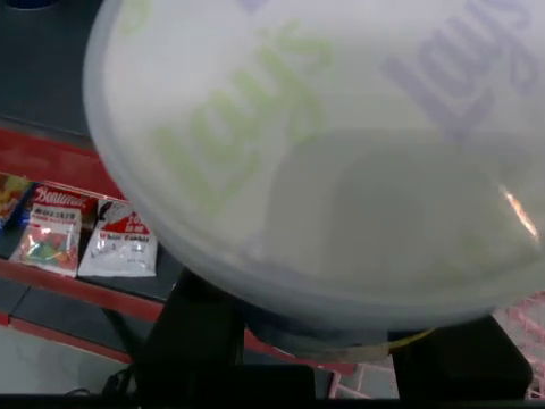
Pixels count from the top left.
Ranking pixel (77, 380) and pixel (18, 148) by distance from the camera, which comes out farther?
pixel (77, 380)
Where along the depth axis is pixel (18, 203), counting from the camera, in metres?
0.705 metres
Camera-to-pixel (64, 168) range, in metres?
0.294 metres
Compute the depth of pixel (60, 200) in camera coordinates. (Unit: metres)
0.686 metres
Estimate depth: pixel (100, 266). (Unit: metres)
0.655 metres
How far does the camera sit from pixel (38, 160), in metres?
0.297 metres
